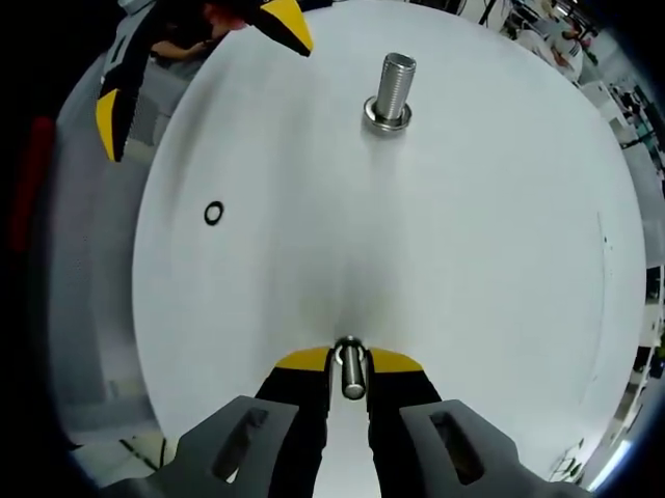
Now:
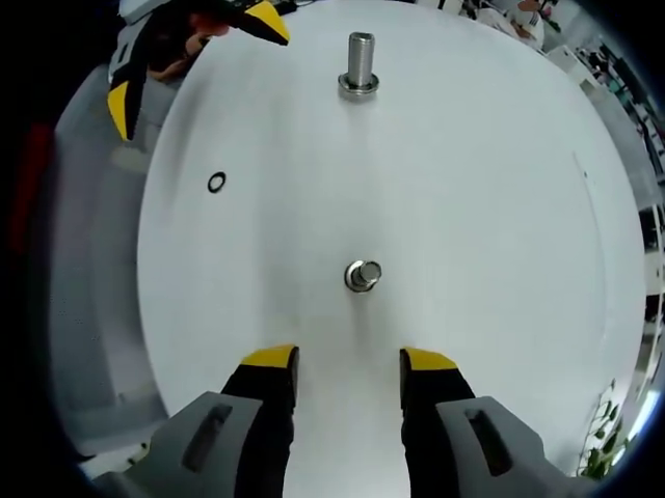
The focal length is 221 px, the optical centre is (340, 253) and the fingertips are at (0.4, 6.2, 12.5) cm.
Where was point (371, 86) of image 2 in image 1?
[401, 122]
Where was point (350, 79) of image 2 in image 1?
[378, 109]
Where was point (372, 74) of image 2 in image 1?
[405, 104]
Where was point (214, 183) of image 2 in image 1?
[211, 214]
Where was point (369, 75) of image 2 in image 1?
[402, 107]
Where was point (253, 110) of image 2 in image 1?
[262, 128]
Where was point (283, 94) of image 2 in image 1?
[299, 113]
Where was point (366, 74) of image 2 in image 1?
[398, 107]
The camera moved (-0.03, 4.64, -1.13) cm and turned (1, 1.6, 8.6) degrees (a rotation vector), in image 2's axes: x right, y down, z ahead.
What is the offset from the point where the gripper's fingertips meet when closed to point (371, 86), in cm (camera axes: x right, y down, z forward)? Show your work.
Match in image 1: (401, 122)
Lens distortion: too large to triangulate
Depth by eye ≈ 15.0 cm
Right of the camera ≈ 2.7 cm
Down from the camera ≈ -14.6 cm
Offset = (right, down, depth) − fingertips = (2.7, -14.6, 15.0) − (0.4, 6.2, 12.5) = (2.3, -20.8, 2.5) cm
Would closing now pinch that exact spot? no
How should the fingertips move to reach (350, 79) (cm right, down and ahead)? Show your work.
Match in image 1: (378, 109)
Lens distortion: too large to triangulate
Depth by eye ≈ 14.7 cm
Right of the camera ≈ 0.9 cm
Down from the camera ≈ -15.2 cm
Offset = (right, down, depth) − fingertips = (0.9, -15.2, 14.7) − (0.4, 6.2, 12.5) = (0.5, -21.4, 2.2) cm
Would closing now pinch that exact spot? no
